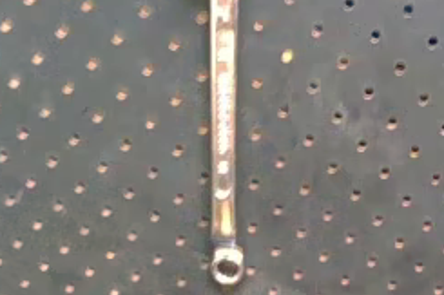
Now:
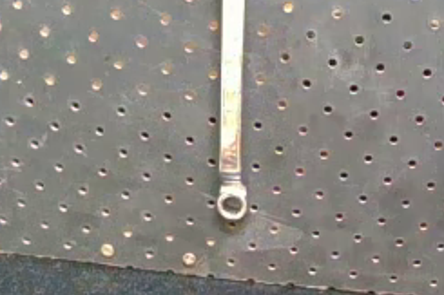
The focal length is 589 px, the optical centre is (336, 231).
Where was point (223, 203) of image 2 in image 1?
[218, 266]
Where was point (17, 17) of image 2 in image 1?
out of view
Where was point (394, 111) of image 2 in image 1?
[407, 169]
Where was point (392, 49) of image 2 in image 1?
[406, 102]
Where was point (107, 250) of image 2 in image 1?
out of view
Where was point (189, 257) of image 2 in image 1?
out of view
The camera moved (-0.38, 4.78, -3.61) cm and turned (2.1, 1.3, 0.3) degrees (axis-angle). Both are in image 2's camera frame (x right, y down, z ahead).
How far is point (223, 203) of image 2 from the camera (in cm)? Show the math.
Match in image 1: (218, 266)
Lens distortion: small
Without the rotation = (218, 266) rotated by (-2.1, -1.3, -0.3) degrees = (204, 289)
Shift in y = 289 - 203 = 86 px
Pixels from centre = 289 - 231 = 58 px
Depth = (focal length * move down - pixels from centre * move ahead) / shift = (589 * 4.78 - 58 * (-3.61)) / 86 = (2815.42 - (-209.38)) / 86 = 3024.8 / 86 = 35.2 cm
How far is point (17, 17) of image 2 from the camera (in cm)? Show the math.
Match in image 1: out of view, so can't triangulate
Depth by eye ≈ 31.7 cm
